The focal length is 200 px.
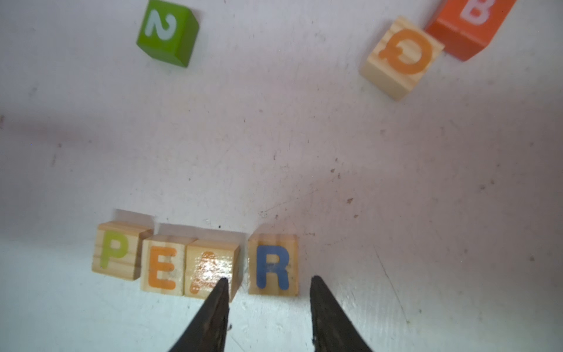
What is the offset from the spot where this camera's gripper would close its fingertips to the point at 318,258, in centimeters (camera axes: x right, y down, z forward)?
(2.9, -0.1, 3.2)

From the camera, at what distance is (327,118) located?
12.9 cm

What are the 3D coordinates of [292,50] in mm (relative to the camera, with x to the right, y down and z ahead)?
(14, -79, 133)

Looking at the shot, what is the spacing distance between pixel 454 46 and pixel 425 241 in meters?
0.110

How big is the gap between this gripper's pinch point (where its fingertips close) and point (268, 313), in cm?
4.8

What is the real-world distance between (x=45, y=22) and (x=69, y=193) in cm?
12.8

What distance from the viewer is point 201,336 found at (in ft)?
0.203

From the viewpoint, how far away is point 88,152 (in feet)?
0.485

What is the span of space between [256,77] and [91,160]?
5.34 inches

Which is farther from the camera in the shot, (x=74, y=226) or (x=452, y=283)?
(x=74, y=226)

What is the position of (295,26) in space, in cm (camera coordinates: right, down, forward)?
(1.6, -9.4, 13.3)

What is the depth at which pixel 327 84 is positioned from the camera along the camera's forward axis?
0.130m

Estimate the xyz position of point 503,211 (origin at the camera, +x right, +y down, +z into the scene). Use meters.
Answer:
(0.137, 0.020, 0.116)

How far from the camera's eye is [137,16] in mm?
147

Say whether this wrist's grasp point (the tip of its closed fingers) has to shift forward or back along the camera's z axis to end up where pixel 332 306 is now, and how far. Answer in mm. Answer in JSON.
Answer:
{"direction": "back", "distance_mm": 22}

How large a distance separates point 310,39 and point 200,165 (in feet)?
0.358

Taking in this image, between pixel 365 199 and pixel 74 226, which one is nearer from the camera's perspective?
pixel 365 199

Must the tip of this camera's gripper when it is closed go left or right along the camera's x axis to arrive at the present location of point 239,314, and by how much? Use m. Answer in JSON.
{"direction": "left", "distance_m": 0.023}

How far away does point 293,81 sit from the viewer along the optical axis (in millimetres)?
132

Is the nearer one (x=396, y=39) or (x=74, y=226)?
(x=396, y=39)

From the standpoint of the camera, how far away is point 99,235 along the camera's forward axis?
0.424 ft

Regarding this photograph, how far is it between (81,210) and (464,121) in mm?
268

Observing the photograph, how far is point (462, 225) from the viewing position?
118 millimetres

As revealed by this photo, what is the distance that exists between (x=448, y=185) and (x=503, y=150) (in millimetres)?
37

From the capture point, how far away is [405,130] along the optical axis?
0.124 metres
